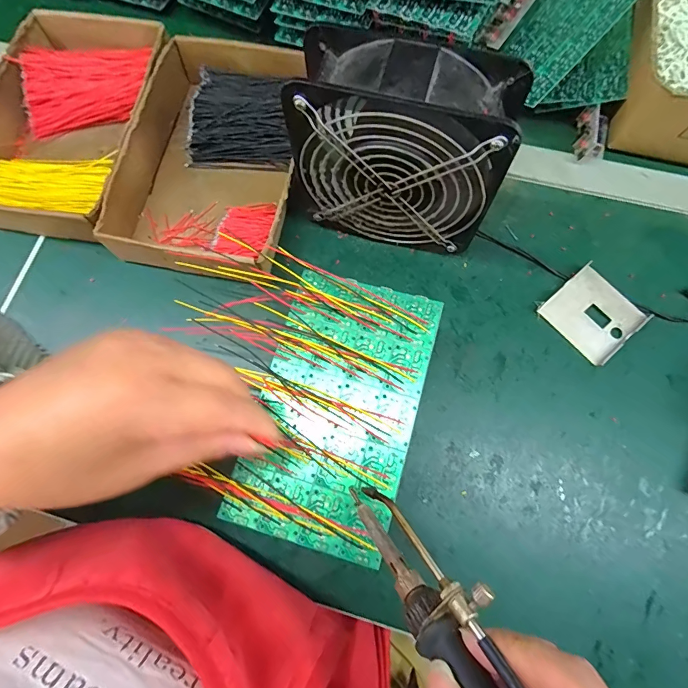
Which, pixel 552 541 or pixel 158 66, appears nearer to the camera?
pixel 552 541

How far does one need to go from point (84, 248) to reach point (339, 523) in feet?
1.14

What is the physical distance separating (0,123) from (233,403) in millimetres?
445

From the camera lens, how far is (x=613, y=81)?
1.314 ft

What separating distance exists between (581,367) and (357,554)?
0.24m

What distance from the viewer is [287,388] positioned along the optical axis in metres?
0.27

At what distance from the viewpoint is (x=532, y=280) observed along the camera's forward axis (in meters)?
0.37

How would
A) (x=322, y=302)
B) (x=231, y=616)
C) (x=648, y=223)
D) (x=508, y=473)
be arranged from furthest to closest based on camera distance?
(x=648, y=223), (x=508, y=473), (x=322, y=302), (x=231, y=616)

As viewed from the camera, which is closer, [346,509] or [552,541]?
[346,509]

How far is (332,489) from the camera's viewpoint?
0.26m

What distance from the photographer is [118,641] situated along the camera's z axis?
0.20m

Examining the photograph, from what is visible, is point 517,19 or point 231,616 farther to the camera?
point 517,19

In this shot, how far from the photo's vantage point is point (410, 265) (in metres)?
0.37

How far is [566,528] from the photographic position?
310mm

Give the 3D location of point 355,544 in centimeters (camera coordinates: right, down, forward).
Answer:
(0.7, 12.2, 24.6)

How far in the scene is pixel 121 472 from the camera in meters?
0.17

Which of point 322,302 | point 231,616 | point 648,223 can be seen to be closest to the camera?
point 231,616

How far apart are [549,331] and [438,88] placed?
0.22m

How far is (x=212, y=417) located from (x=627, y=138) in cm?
46.0

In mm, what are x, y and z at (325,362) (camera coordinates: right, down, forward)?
(-12, 12, 279)

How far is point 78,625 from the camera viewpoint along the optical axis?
203 mm

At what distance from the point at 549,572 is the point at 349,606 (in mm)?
151

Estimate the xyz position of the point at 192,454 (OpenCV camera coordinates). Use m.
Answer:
(-0.068, 0.050, 0.183)
